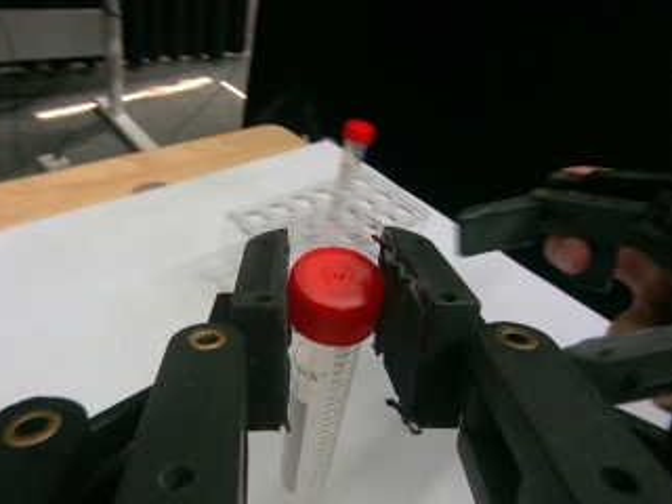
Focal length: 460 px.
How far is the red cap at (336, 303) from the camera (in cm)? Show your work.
Real size ≈ 1.9 cm
Endpoints: (336, 248), (336, 345)
Apparent size = 345 - 248 = 97 px
Depth = focal length · real size / apparent size = 460 · 1.9 / 97 = 9.0 cm
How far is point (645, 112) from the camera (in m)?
0.75
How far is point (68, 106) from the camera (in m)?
1.80
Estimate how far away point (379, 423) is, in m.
0.31
